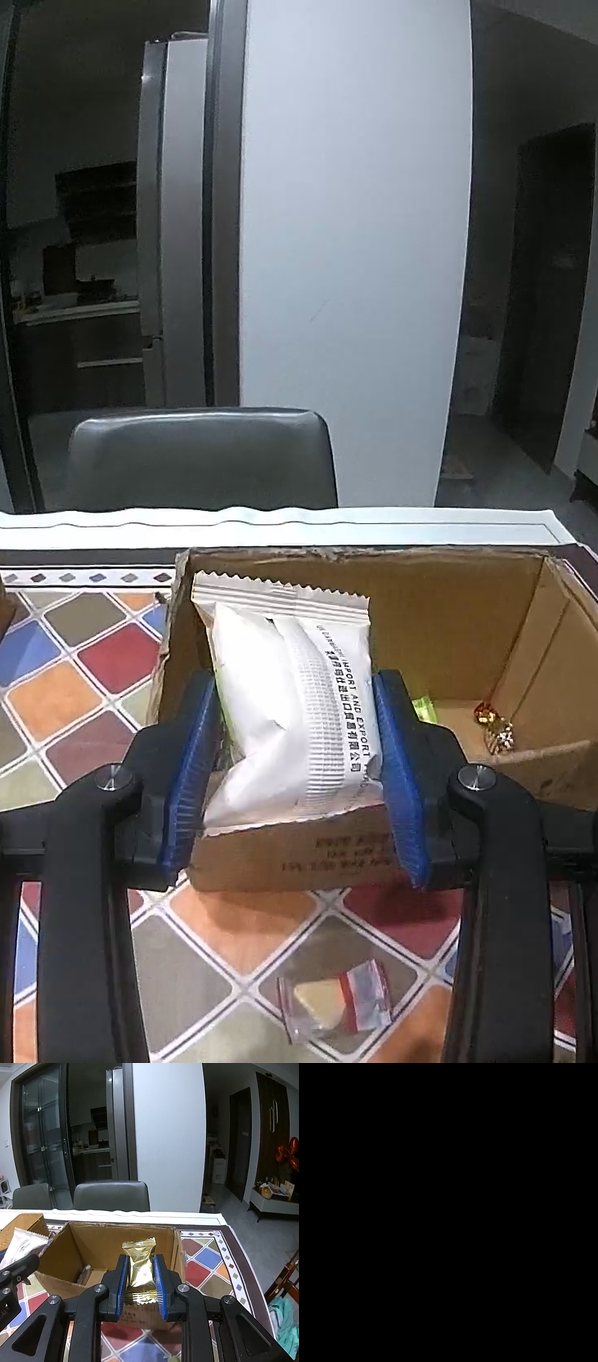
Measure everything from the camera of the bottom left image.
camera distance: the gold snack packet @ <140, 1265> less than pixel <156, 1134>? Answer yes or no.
yes

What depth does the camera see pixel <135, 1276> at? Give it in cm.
10.5 cm

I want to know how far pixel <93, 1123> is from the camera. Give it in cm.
304.3 cm

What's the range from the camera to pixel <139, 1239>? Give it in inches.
11.8 in

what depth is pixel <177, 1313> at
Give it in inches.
2.4 in

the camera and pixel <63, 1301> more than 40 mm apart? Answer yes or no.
yes

